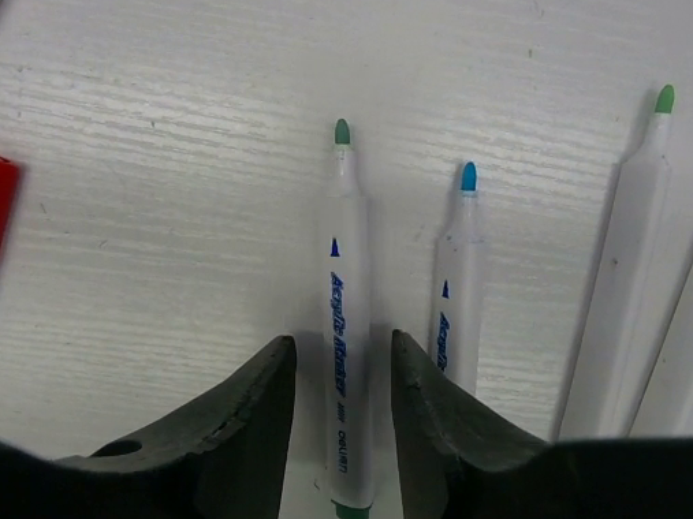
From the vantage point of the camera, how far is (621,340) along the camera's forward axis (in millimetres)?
148

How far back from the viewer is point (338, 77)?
142 mm

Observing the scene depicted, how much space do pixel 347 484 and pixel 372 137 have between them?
0.319 ft

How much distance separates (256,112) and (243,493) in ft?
0.315

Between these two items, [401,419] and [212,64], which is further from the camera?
[212,64]

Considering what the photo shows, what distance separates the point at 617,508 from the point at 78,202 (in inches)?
5.83

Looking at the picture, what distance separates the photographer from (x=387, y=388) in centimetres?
15.4

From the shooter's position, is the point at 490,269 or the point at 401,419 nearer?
the point at 401,419

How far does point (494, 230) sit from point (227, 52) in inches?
3.32

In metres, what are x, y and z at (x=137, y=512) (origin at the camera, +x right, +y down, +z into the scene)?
(-0.019, 0.023, 0.049)

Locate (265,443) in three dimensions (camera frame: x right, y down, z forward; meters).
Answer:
(-0.015, 0.035, 0.103)

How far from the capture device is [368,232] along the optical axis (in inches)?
5.81

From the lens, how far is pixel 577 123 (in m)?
0.144

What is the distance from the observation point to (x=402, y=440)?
0.373 feet

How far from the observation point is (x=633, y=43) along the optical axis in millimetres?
141

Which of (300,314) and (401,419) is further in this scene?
(300,314)

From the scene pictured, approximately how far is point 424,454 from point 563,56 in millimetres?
115

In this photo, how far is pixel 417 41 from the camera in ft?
0.463

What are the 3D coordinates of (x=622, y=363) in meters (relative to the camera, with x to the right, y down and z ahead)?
(0.078, 0.030, 0.149)

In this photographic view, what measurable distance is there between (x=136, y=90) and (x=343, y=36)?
0.183 feet

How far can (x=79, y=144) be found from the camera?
0.144m
